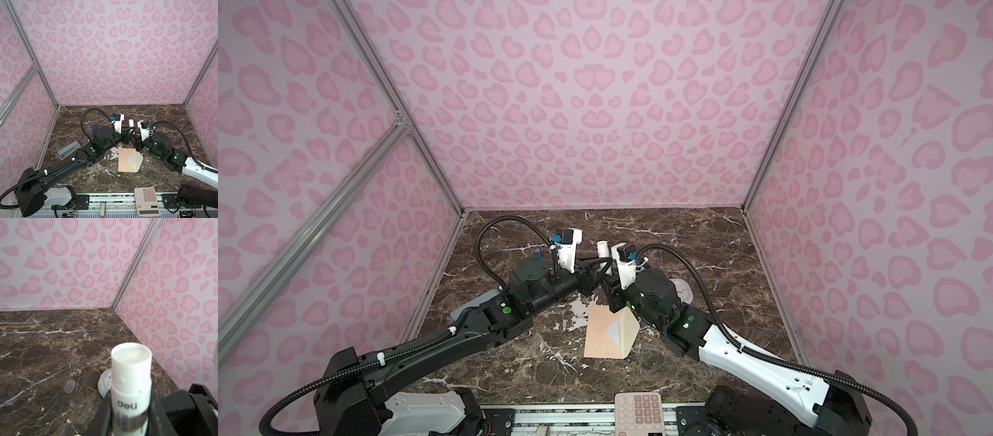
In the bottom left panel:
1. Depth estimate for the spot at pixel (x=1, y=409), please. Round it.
Roughly 31 centimetres.
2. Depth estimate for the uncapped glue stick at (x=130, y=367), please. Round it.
Roughly 6 centimetres.
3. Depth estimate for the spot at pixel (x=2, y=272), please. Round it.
Roughly 45 centimetres.
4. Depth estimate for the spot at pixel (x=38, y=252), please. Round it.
Roughly 46 centimetres.
